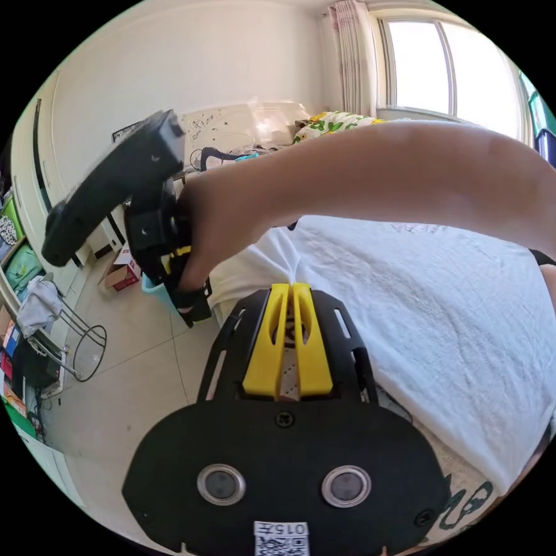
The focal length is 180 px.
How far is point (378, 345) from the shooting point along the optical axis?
0.433 ft

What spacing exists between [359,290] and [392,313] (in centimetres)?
4.5

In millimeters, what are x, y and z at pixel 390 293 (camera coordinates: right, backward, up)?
(122, -167, -17)

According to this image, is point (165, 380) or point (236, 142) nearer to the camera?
point (165, 380)

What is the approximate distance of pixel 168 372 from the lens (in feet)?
2.08

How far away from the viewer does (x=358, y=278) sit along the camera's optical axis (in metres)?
0.19

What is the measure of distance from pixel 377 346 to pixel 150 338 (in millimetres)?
1035

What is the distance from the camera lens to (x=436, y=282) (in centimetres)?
16.0

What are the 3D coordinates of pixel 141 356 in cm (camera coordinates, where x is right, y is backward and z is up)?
(-70.7, -69.6, -39.6)

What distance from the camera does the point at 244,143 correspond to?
1743 mm

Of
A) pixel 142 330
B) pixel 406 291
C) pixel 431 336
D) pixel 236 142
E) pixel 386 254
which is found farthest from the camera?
pixel 236 142

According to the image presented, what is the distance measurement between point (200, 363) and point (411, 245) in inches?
31.92

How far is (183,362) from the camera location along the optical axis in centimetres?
66.9

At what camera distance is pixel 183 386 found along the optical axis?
0.59 metres

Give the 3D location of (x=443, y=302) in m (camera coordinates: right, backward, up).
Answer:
(0.182, -0.139, -0.027)

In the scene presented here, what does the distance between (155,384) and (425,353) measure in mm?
929

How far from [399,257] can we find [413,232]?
0.10m

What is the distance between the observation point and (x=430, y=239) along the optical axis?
0.22m

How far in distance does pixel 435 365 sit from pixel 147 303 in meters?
1.30

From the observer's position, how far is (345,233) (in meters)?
0.26

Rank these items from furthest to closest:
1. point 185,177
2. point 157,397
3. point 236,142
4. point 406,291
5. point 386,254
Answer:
point 236,142
point 185,177
point 157,397
point 386,254
point 406,291

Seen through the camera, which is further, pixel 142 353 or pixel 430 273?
pixel 142 353
